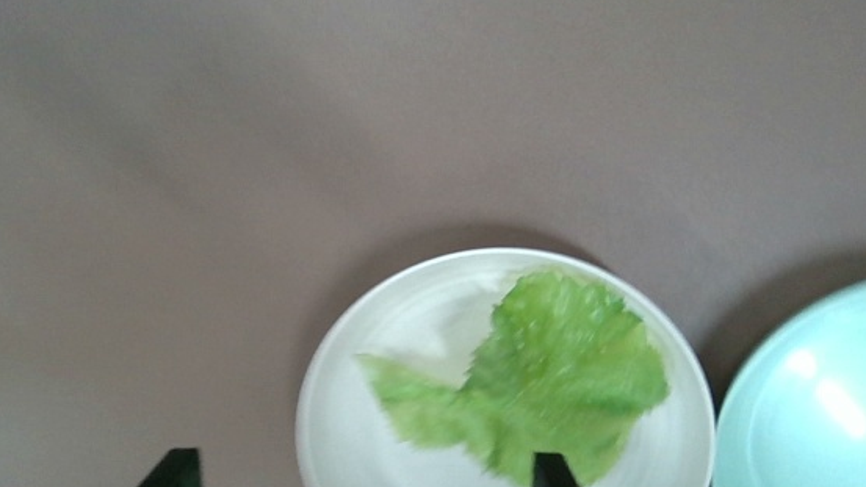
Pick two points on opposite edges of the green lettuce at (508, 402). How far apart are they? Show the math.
Actual size ~ 14.2 cm
Edge pixels: (420, 447), (646, 335)
Apparent size = sqrt((646 - 420)**2 + (447 - 335)**2) = 252 px
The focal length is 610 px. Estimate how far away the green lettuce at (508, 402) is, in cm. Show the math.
Depth = focal length * actual size / apparent size = 610 * 14.2 / 252 = 34.4 cm
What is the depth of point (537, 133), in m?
0.32
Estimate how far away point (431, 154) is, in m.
0.33
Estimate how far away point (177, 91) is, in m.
0.34
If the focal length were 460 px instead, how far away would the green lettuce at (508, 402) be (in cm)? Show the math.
Depth = focal length * actual size / apparent size = 460 * 14.2 / 252 = 25.9 cm
